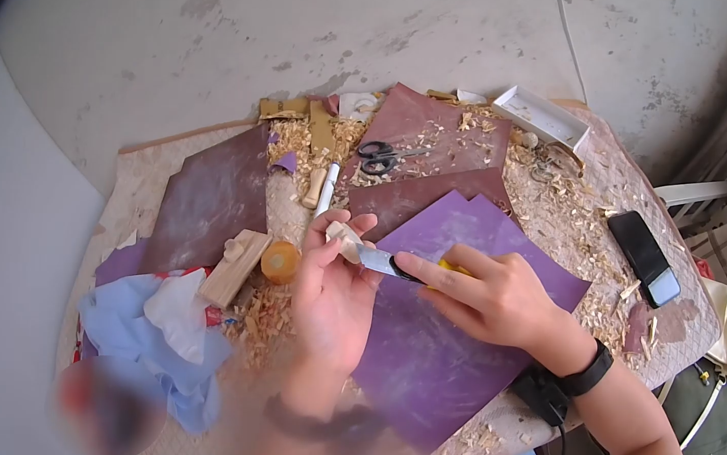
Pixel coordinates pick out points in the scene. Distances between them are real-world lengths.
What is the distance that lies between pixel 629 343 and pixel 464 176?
325 mm

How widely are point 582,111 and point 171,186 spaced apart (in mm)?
814

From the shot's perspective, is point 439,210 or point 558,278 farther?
point 439,210

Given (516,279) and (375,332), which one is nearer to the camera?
(516,279)

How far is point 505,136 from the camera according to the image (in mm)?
482

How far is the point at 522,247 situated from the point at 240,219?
39.6 centimetres

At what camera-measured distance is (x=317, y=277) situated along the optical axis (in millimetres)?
238

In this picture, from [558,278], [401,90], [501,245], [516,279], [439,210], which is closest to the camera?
[516,279]

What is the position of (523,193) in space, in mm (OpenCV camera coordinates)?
(235, -53, 421)

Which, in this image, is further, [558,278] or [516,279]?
[558,278]

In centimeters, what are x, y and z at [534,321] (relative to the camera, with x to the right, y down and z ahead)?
(14.2, 7.9, 22.7)

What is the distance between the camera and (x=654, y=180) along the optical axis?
0.833 m

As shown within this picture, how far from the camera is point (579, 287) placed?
0.977 feet

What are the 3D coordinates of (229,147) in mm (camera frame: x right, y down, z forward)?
(-253, -150, 533)

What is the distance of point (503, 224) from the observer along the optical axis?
0.384 meters

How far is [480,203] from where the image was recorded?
40.3cm

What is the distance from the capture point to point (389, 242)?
38.9 centimetres

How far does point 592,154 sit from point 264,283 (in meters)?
0.580

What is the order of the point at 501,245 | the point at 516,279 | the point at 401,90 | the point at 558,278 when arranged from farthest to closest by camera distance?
the point at 401,90
the point at 501,245
the point at 558,278
the point at 516,279

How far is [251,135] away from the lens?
0.534 metres

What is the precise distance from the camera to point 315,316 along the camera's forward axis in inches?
9.01

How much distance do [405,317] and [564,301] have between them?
0.184 metres

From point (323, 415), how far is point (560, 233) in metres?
0.377
